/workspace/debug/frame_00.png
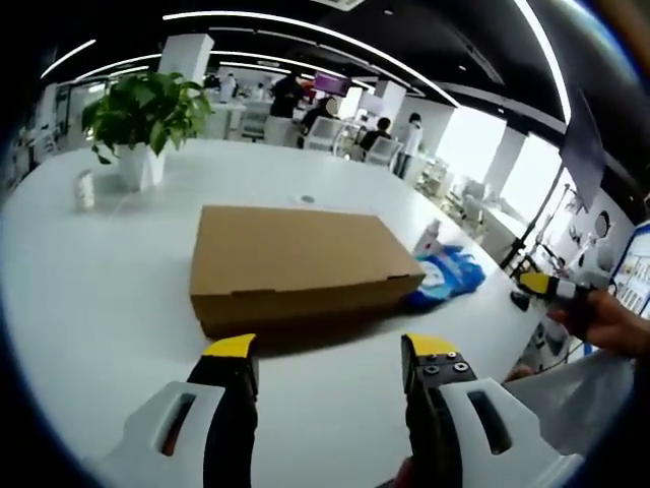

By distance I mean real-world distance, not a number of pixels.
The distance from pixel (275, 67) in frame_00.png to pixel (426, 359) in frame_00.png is 6961 mm.
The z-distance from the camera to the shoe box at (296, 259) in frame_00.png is 231 mm.
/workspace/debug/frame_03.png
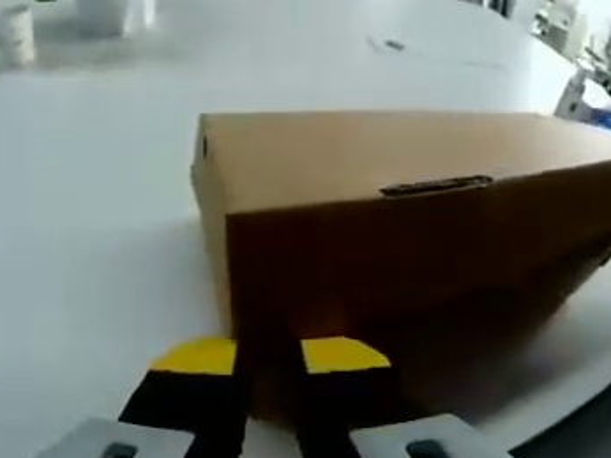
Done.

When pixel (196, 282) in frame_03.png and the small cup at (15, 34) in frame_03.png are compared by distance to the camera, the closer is pixel (196, 282) in frame_03.png.
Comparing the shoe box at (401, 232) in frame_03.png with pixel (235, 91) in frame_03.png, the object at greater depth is pixel (235, 91) in frame_03.png.
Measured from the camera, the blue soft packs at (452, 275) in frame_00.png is 415 mm away.
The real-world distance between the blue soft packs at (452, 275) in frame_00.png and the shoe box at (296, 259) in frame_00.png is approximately 357 mm.
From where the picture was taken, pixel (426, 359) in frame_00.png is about 78 mm away.
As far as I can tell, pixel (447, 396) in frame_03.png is 215 mm from the camera.
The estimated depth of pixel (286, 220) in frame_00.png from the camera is 287 mm.
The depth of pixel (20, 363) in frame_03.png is 175 mm.
